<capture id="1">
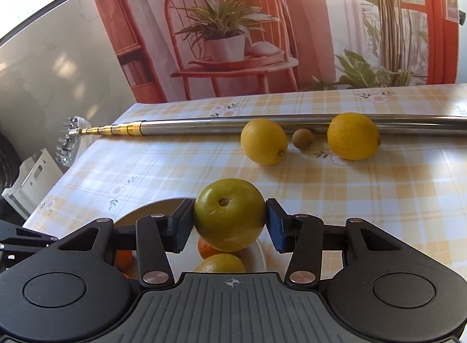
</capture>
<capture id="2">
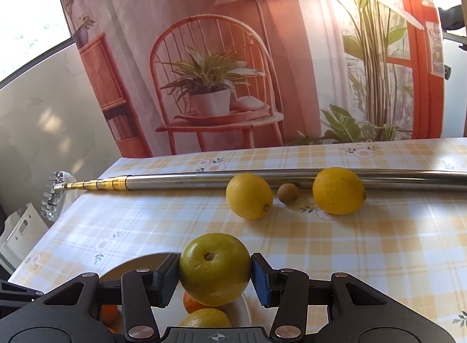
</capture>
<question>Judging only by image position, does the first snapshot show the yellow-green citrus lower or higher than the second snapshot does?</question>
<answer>Higher</answer>
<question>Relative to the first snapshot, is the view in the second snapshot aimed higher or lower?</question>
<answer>Higher</answer>
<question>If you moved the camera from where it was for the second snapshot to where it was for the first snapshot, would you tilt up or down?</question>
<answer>Down</answer>
